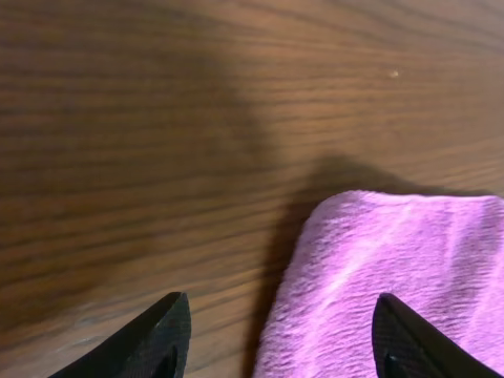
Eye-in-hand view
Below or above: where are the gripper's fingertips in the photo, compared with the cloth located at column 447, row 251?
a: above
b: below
b
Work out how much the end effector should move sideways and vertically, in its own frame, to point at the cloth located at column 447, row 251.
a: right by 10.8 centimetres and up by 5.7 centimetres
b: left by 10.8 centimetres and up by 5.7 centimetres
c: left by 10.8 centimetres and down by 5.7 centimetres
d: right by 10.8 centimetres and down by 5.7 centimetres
d
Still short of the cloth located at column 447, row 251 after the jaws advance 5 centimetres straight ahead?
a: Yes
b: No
a
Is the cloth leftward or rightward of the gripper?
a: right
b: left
a
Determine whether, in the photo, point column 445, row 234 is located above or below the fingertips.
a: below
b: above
b
